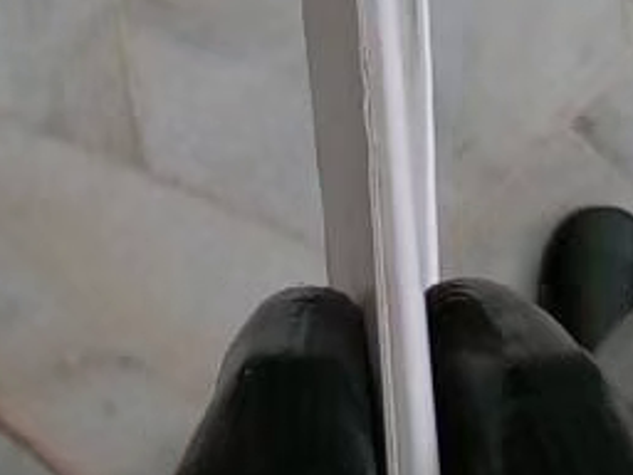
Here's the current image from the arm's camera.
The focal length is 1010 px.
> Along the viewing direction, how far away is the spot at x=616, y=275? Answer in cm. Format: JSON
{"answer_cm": 61.1}
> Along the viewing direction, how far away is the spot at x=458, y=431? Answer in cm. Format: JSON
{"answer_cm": 7.2}
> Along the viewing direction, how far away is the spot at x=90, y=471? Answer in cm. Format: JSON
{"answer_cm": 68.2}
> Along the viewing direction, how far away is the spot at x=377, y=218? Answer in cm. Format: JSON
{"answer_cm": 8.2}
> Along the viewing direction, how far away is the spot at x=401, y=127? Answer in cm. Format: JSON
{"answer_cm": 8.4}
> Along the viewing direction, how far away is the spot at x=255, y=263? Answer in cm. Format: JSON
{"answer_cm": 66.7}
